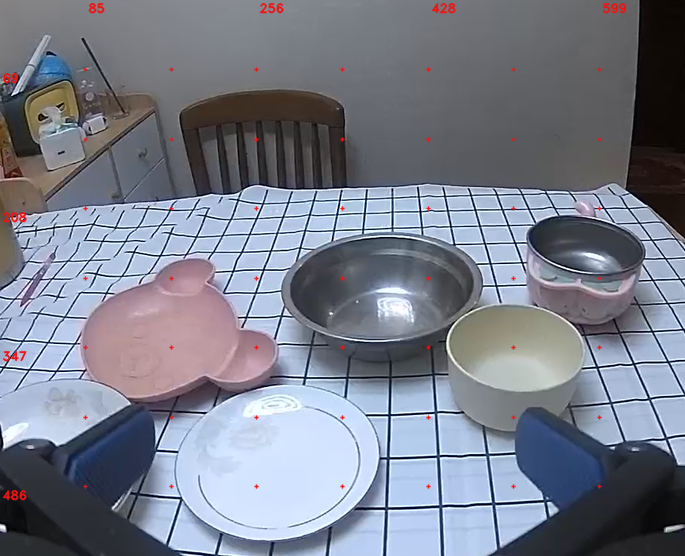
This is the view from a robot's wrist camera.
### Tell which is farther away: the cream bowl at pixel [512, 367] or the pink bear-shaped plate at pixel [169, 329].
The pink bear-shaped plate.

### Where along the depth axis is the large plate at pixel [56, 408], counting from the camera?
~45.7 cm.

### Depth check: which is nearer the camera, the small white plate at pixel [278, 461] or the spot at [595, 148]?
The small white plate at pixel [278, 461].

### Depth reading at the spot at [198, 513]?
~36.5 cm.

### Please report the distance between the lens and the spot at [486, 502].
~36.8 cm.

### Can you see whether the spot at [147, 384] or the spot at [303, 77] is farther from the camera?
The spot at [303, 77].

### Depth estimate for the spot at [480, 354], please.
~48.0 cm.

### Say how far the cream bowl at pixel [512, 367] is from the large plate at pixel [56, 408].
~41.7 cm.

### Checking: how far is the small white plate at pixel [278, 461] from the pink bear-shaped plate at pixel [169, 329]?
~22.5 cm.

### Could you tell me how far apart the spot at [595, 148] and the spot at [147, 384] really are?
~133.6 cm.

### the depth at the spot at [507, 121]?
~138.3 cm.

